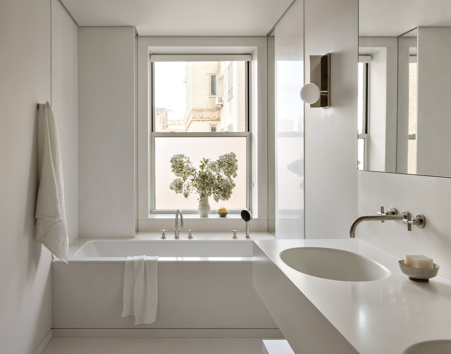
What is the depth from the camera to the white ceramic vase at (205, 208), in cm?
364.3
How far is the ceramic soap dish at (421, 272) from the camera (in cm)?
107.8
